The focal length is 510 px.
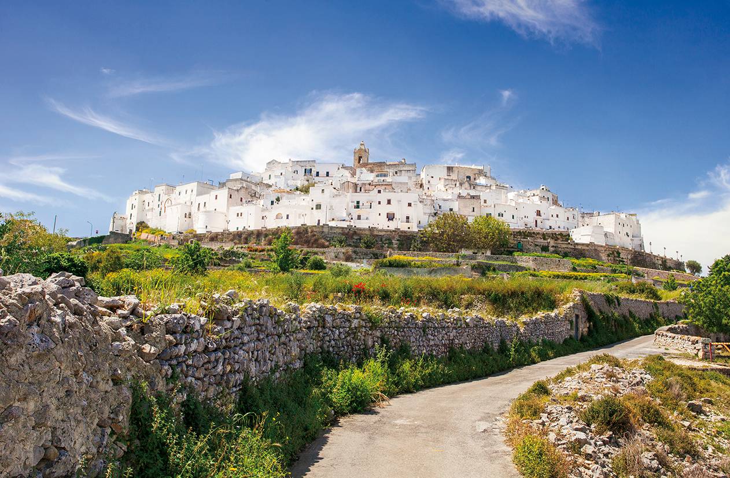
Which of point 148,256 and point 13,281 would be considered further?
point 148,256

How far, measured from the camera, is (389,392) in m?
12.1

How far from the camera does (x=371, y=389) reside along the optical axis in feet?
36.9

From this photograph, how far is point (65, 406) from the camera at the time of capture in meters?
4.20

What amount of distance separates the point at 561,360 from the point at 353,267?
28.7 m

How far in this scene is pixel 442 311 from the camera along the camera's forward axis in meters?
17.0

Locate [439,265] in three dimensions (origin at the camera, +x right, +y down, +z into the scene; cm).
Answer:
(707, 248, 4766)

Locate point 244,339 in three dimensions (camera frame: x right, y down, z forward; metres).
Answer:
(-1.87, 1.56, 7.85)

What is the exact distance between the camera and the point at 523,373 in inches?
647

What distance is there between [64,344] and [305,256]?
46.7 m

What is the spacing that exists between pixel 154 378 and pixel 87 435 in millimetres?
1144

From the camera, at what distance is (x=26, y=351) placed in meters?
3.84

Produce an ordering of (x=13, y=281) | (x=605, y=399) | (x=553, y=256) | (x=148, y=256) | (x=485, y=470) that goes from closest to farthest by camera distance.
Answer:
1. (x=13, y=281)
2. (x=485, y=470)
3. (x=605, y=399)
4. (x=148, y=256)
5. (x=553, y=256)

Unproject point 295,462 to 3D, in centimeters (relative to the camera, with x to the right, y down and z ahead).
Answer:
(-101, 327, 738)

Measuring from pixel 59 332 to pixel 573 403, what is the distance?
381 inches

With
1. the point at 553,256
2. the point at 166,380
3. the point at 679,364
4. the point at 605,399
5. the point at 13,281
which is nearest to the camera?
the point at 13,281

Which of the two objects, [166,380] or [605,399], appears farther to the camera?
[605,399]

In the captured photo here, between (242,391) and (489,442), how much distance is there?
171 inches

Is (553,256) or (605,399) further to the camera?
(553,256)

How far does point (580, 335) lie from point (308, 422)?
68.0 feet

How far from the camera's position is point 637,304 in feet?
111

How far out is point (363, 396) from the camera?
10758 millimetres

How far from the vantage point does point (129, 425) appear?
4957 millimetres
